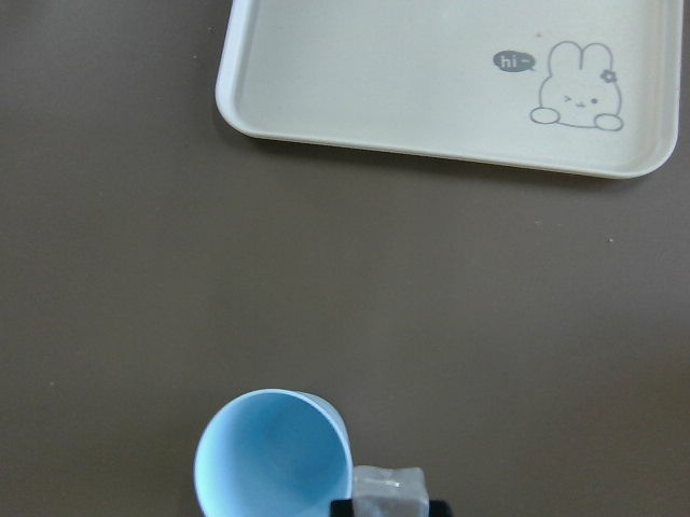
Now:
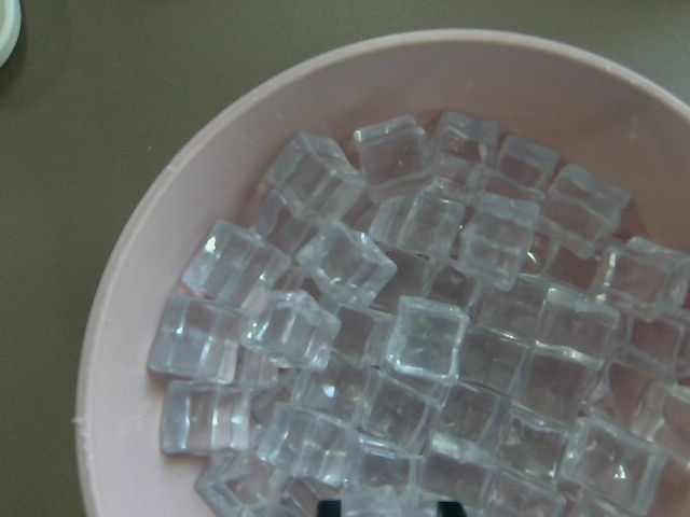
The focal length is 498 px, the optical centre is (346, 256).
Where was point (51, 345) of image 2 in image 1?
[635, 366]
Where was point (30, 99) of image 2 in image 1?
[658, 192]
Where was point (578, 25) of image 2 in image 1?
out of view
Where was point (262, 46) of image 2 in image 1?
out of view
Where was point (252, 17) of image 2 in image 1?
out of view
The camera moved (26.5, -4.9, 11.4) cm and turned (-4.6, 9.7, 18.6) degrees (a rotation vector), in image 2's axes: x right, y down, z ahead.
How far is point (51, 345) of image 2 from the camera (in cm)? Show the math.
In image 1: (635, 366)
Lens distortion: small
Corrected for the turn = (635, 366) rotated by (4.6, -9.7, -18.6) degrees = (543, 242)
Shift in x = 543 − 51 = 492 px
Pixels from centre = 543 − 346 = 197 px
Depth = (focal length × move right − pixels from centre × move ahead) ÷ shift = (498 × 26.5 − 197 × 11.4) ÷ 492 = (13197 − 2245.8) ÷ 492 = 10951.2 ÷ 492 = 22.3 cm
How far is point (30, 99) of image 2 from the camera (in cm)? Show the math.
In image 1: (658, 192)
Lens distortion: small
Corrected for the turn = (658, 192) rotated by (4.6, -9.7, -18.6) degrees = (518, 80)
Shift in x = 518 − 30 = 488 px
Pixels from centre = 518 − 346 = 172 px
Depth = (focal length × move right − pixels from centre × move ahead) ÷ shift = (498 × 26.5 − 172 × 11.4) ÷ 488 = (13197 − 1960.8) ÷ 488 = 11236.2 ÷ 488 = 23.0 cm
